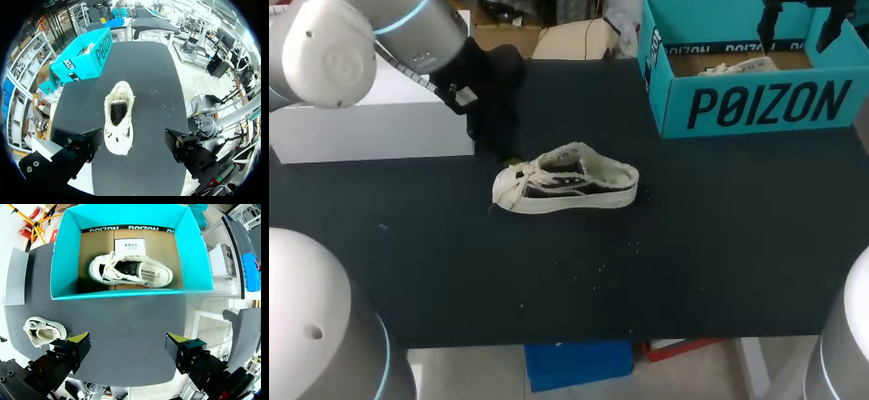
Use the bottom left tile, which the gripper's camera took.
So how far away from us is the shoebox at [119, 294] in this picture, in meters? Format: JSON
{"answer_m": 0.191}

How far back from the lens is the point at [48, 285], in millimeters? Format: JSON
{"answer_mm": 337}

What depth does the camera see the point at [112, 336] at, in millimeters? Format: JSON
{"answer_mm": 353}

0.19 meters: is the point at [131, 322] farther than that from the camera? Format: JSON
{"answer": true}

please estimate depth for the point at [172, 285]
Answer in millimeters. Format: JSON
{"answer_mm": 343}

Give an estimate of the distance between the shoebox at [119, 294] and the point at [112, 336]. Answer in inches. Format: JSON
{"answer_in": 8.6}

